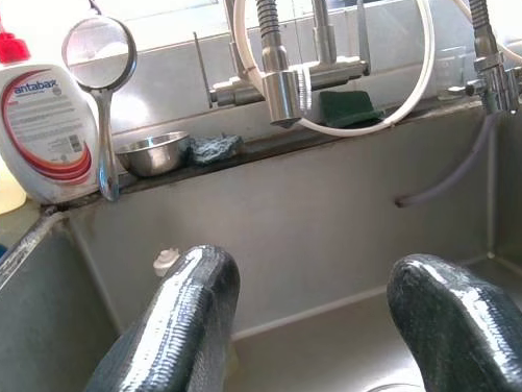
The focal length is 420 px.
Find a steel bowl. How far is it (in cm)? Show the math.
Location: (151, 156)
Edges: (121, 164), (189, 147)
Apparent span = √((189 − 121)² + (164 − 147)²) = 70 px
True span ≈ 7.7 cm
Depth = focal length × true span ÷ apparent span = 420 × 7.7 ÷ 70 = 46.2 cm
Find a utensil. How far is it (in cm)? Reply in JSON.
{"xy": [100, 55], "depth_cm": 45.5}
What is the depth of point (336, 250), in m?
0.566
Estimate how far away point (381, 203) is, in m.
0.555
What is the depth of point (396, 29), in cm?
53.7
